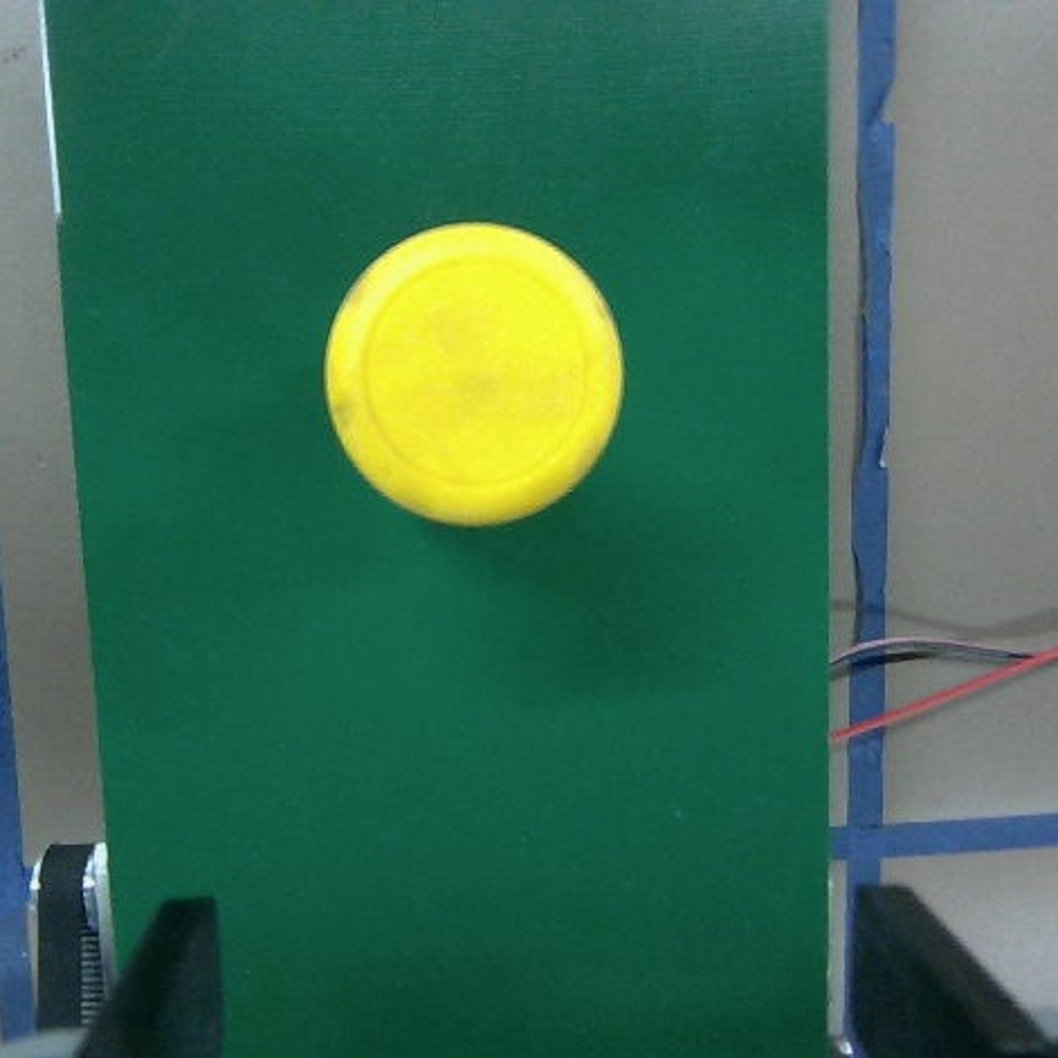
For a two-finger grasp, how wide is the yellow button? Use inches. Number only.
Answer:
1.8
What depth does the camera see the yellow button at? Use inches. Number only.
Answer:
6.3
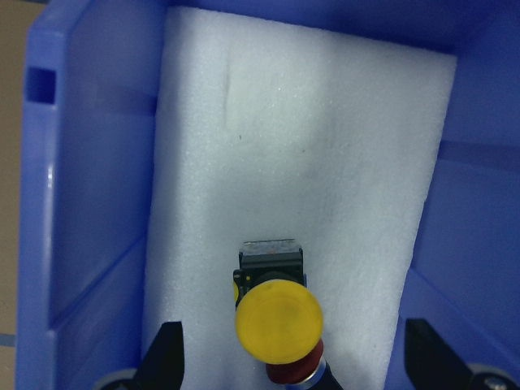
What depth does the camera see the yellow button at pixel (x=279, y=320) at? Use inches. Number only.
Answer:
6.3
